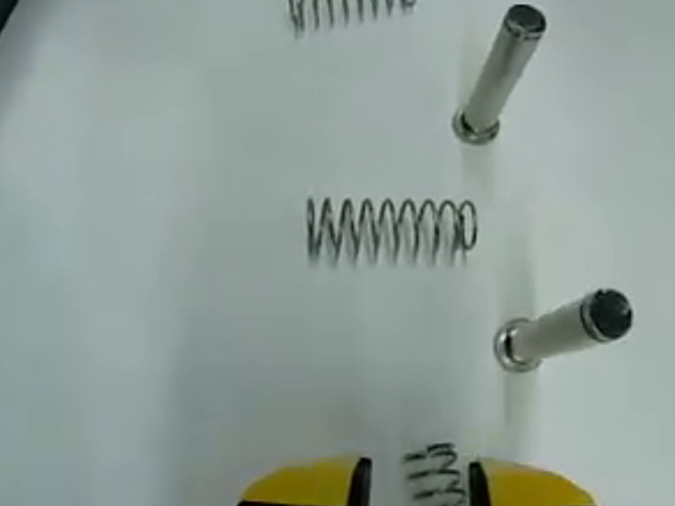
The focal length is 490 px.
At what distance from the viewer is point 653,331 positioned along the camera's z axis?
0.147m

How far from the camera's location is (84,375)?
144 millimetres

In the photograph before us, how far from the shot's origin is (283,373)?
0.145 m

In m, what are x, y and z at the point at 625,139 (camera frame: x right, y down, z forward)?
(0.115, -0.047, 0.170)

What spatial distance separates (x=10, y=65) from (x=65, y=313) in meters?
0.131

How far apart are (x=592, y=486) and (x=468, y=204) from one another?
0.106m

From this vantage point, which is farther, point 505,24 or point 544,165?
point 544,165

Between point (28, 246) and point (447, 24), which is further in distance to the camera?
point (447, 24)

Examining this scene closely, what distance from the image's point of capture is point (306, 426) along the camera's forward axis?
0.140 meters

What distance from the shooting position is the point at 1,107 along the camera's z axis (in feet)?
0.581

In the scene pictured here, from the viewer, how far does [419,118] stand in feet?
0.562

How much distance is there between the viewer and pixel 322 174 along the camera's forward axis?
16.5 centimetres

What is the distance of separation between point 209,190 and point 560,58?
15.2cm

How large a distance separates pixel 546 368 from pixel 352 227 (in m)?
0.078

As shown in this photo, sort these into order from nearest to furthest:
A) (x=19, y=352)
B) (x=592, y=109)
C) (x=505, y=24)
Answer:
(x=505, y=24) → (x=19, y=352) → (x=592, y=109)

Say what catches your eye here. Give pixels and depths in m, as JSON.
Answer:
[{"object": "pins", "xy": [493, 72], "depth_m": 0.135}]

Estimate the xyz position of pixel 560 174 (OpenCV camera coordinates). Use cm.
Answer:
(8.1, -2.9, 16.5)

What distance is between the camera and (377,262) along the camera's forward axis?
0.155 meters
